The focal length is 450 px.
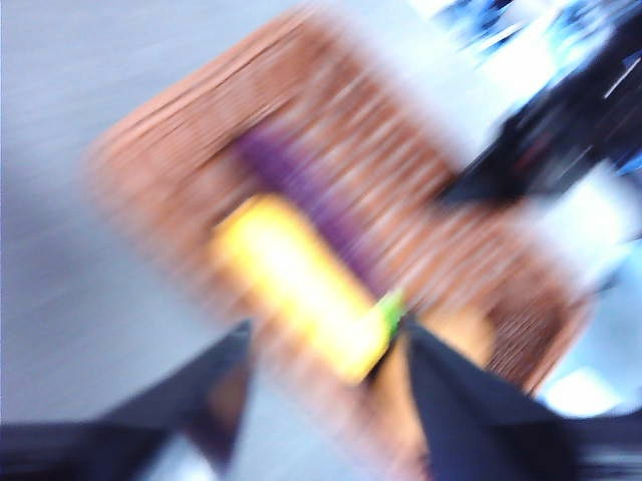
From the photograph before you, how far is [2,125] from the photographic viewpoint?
423mm

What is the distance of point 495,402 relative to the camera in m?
0.075

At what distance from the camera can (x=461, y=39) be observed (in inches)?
27.76

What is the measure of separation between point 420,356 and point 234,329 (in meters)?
0.046

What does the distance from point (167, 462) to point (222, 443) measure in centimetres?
1.3

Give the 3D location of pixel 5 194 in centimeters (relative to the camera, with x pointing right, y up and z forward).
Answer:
(-27.4, 3.9, 38.8)

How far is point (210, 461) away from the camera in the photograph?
0.195 ft

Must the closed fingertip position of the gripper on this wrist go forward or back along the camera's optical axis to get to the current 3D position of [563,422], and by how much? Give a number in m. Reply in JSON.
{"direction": "back", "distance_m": 0.076}

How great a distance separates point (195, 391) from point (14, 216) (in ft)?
1.264

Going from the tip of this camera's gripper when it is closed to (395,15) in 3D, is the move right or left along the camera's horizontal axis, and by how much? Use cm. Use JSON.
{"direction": "right", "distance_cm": 9.7}

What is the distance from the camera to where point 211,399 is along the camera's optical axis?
0.276ft

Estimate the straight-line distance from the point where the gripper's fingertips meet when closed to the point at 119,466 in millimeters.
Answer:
84

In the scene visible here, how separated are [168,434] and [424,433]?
37 millimetres

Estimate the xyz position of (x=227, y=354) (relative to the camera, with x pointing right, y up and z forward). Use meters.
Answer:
(-0.022, -0.024, 0.098)

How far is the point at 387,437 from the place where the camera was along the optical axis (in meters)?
0.092

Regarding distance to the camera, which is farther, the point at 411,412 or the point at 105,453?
the point at 411,412

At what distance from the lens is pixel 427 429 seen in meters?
0.068

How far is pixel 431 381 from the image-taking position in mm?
90

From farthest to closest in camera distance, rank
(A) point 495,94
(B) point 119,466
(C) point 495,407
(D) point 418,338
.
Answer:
(A) point 495,94 → (D) point 418,338 → (C) point 495,407 → (B) point 119,466

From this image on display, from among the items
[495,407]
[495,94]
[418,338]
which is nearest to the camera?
[495,407]

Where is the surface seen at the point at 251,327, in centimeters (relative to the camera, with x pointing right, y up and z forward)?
(-2.0, -2.2, 11.7)

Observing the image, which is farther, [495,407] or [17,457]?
[495,407]

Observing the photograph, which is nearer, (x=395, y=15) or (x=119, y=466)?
(x=119, y=466)

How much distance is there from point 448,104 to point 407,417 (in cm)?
57.7

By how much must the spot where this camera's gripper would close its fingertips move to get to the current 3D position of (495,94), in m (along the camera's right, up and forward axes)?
(0.240, 0.239, 0.528)

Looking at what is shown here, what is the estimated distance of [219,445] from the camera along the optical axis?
63 mm

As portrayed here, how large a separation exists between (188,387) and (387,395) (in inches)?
1.48
